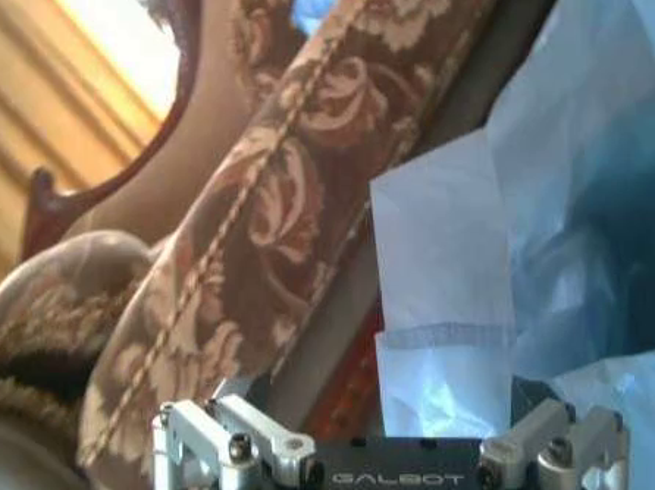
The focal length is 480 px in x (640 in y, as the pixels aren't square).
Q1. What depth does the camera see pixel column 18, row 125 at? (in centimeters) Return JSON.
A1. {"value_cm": 200.0}

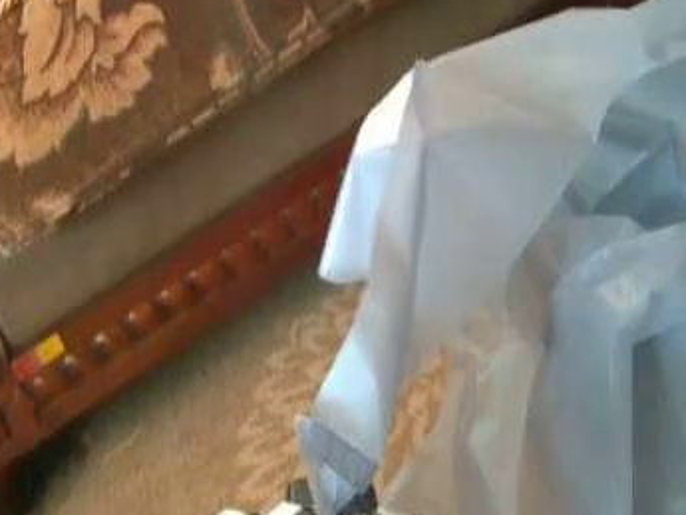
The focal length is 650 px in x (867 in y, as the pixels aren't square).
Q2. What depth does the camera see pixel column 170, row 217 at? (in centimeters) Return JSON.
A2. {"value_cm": 72.6}

